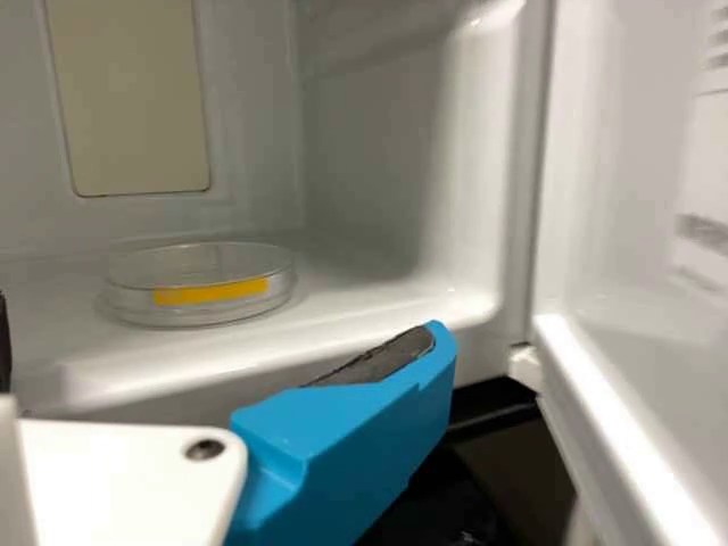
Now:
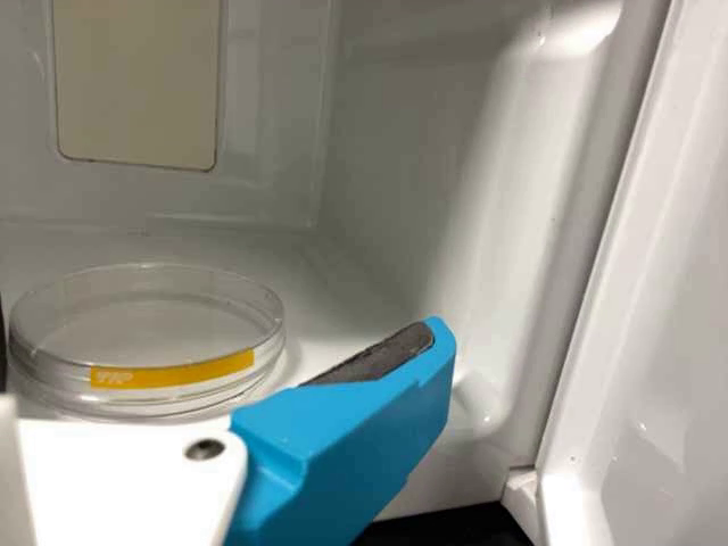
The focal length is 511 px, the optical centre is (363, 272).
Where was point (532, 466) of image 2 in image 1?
[528, 342]
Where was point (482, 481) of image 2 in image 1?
[490, 363]
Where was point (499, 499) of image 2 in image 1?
[506, 373]
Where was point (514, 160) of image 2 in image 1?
[468, 119]
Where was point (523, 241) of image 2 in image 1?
[486, 173]
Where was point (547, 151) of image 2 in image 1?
[491, 105]
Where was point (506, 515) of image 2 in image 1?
[515, 384]
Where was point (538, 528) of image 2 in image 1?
[538, 382]
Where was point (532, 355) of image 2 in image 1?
[508, 255]
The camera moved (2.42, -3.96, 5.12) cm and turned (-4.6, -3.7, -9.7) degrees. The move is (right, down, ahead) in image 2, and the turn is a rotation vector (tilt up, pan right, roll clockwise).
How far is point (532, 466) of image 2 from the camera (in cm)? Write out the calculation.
In image 1: (528, 342)
Lens distortion: small
Without the rotation = (528, 342) rotated by (4.6, 3.7, 9.7) degrees = (552, 332)
Shift in y = 332 − 466 = -134 px
Pixels from centre = 332 − 272 = 60 px
Depth = (focal length × move down − pixels from centre × move ahead) / shift = (511 × (-3.96) − 60 × 5.12) / (-134) = (-2023.56 − 307.2) / (-134) = -2330.76 / (-134) = 17.4 cm
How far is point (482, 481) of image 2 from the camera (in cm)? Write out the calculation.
In image 1: (490, 363)
Lens distortion: small
Without the rotation = (490, 363) rotated by (4.6, 3.7, 9.7) degrees = (510, 345)
Shift in y = 345 − 481 = -136 px
Pixels from centre = 345 − 272 = 73 px
Depth = (focal length × move down − pixels from centre × move ahead) / shift = (511 × (-3.96) − 73 × 5.12) / (-136) = (-2023.56 − 373.76) / (-136) = -2397.32 / (-136) = 17.6 cm
